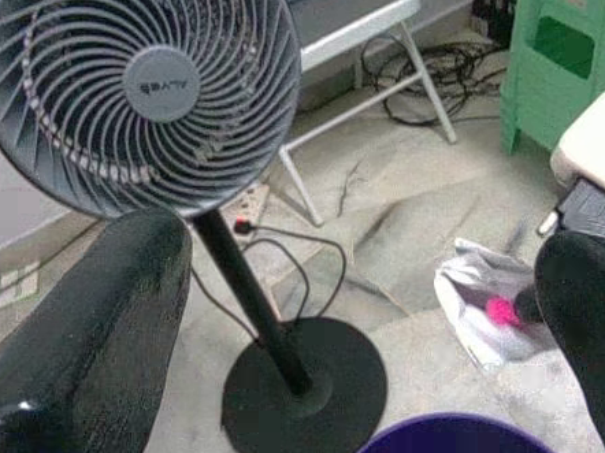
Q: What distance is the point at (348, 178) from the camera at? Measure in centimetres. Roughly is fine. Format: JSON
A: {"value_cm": 131}
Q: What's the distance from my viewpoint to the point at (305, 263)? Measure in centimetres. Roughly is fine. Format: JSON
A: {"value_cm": 117}
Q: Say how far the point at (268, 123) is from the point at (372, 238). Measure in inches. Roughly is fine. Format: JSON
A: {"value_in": 27}
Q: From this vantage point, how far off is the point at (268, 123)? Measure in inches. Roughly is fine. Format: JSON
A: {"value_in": 20}
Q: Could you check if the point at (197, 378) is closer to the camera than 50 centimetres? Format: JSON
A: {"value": false}
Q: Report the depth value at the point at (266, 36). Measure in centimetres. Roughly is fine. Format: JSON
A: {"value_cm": 49}
